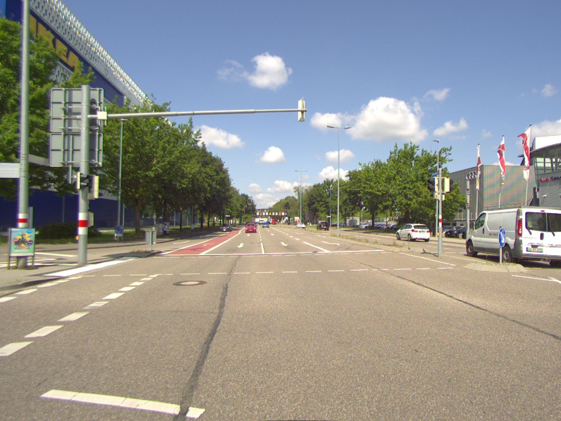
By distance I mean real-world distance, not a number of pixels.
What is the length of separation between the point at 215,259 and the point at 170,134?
1110 inches

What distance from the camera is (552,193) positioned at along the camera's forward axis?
43.6m

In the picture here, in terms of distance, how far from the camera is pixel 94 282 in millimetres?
9507

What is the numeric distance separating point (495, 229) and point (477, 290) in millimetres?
6239

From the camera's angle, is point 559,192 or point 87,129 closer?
point 87,129

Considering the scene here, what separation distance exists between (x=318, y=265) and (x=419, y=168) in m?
37.8

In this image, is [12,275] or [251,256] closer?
[12,275]

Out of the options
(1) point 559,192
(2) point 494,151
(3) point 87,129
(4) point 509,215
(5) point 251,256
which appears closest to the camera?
(4) point 509,215

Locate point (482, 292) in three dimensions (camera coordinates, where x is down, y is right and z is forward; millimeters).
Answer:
(1737, 4483, 7386)

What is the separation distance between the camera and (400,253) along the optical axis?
50.6ft

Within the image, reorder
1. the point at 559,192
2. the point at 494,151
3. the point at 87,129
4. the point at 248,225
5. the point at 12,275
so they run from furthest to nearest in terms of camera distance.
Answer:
the point at 248,225, the point at 559,192, the point at 494,151, the point at 87,129, the point at 12,275

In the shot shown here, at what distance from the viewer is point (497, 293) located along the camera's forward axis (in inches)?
282

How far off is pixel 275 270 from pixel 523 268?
787cm

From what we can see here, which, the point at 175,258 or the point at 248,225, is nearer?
the point at 175,258

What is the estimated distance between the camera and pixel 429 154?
4499cm

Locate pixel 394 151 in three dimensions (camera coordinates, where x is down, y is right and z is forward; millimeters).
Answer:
(-8164, 16594, 49173)

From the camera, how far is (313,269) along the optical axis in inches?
434

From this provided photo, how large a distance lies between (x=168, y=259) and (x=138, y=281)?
5.89m

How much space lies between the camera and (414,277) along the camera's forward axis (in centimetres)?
930

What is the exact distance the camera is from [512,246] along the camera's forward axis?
439 inches

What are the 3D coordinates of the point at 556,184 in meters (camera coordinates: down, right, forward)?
(-3.32, 35.99, 43.01)

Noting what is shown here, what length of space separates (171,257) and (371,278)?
32.7 ft

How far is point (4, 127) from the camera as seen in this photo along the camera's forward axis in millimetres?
22318
